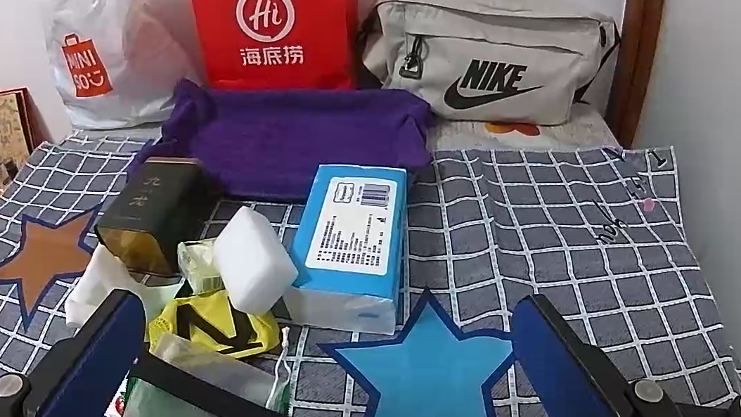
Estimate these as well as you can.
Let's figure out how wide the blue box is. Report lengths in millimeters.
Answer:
89
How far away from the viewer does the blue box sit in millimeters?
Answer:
345
